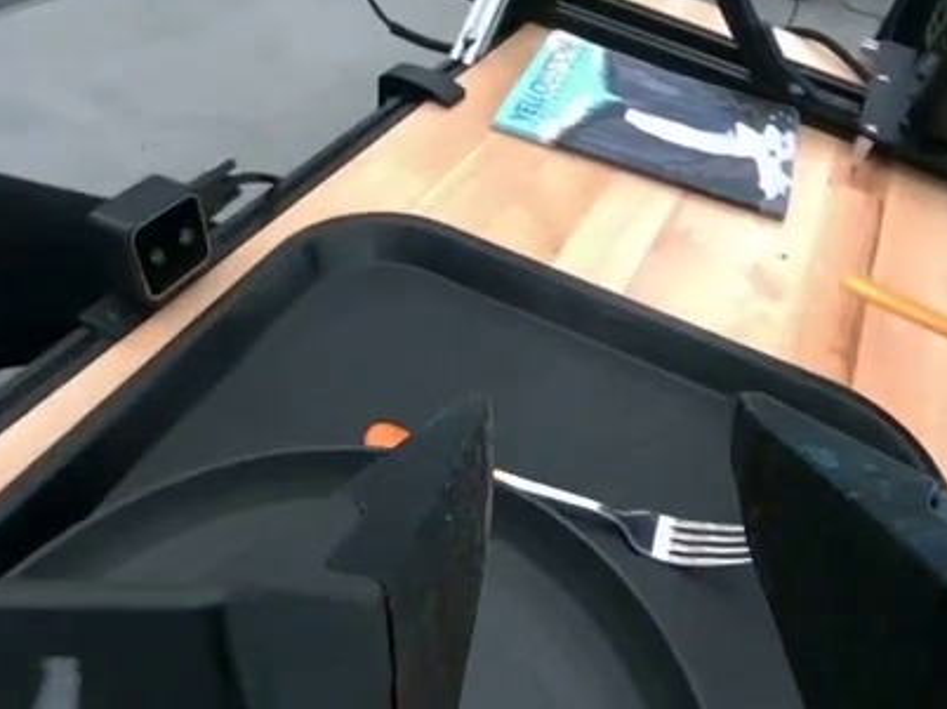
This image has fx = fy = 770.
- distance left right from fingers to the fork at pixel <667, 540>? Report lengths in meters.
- 0.039 meters right
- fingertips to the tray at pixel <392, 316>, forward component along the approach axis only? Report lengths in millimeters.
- 269 millimeters
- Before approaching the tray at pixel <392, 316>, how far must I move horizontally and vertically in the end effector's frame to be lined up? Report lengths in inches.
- 3.7 inches left, 3.8 inches down
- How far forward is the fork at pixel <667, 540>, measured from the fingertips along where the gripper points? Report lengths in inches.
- 6.9 inches
